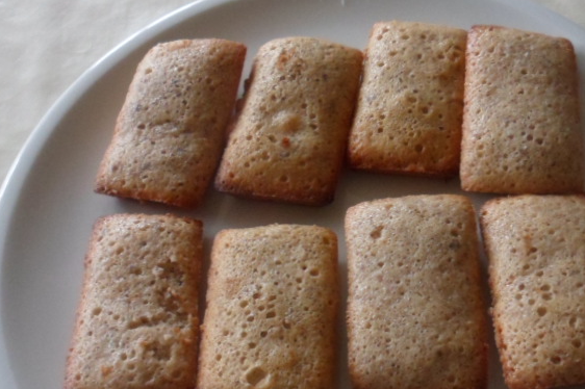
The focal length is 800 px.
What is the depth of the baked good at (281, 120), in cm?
33.3
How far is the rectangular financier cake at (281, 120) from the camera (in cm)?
33.3
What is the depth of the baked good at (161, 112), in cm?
33.7
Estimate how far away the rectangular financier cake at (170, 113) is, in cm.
33.7
